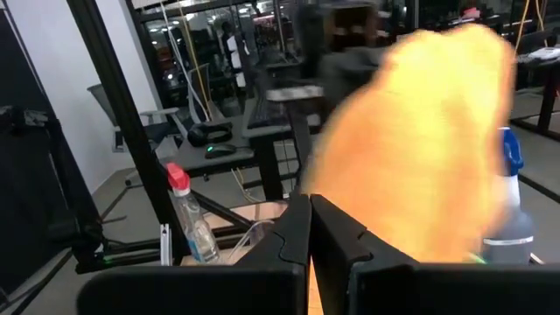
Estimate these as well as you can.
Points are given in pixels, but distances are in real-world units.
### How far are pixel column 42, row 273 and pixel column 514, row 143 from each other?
Estimated: 295.8 centimetres.

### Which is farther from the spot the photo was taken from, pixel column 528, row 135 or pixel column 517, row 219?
That's pixel column 528, row 135.

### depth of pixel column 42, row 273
It's roughly 215.5 centimetres from the lens.

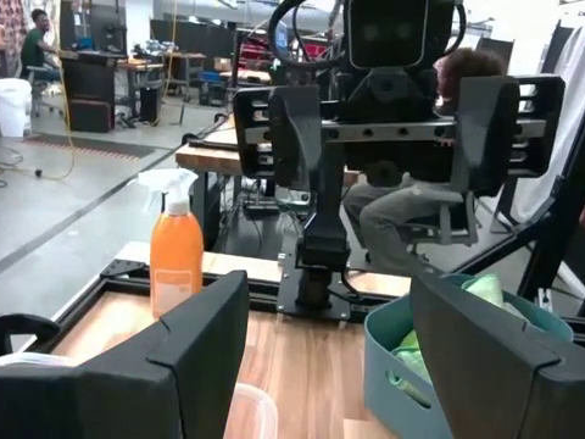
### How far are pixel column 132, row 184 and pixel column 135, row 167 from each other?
Estimated: 52.4 centimetres.

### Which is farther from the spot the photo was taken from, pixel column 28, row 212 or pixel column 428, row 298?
That's pixel column 28, row 212.

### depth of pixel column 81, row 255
It's roughly 246.9 centimetres from the lens.

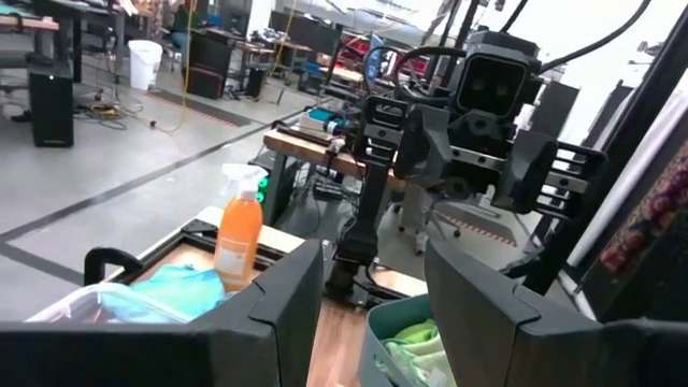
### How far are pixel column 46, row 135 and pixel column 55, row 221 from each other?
Estimated: 122.8 centimetres.

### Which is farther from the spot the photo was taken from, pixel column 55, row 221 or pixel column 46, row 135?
That's pixel column 46, row 135.

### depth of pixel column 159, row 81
It's roughly 519.9 centimetres from the lens.

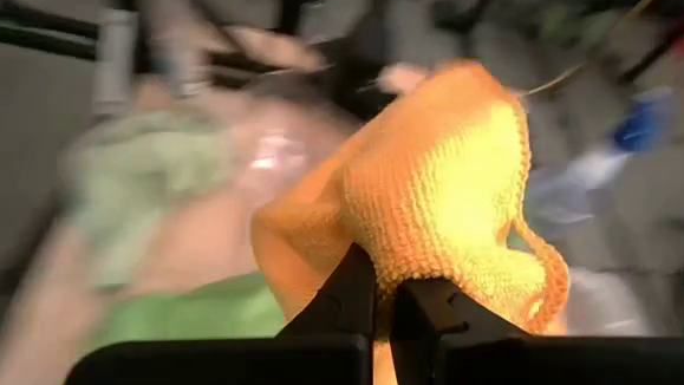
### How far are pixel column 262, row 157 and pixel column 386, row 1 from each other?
Estimated: 30.9 centimetres.

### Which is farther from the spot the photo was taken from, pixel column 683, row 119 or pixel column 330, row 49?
That's pixel column 683, row 119.

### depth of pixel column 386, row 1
It's roughly 58.7 centimetres from the lens.

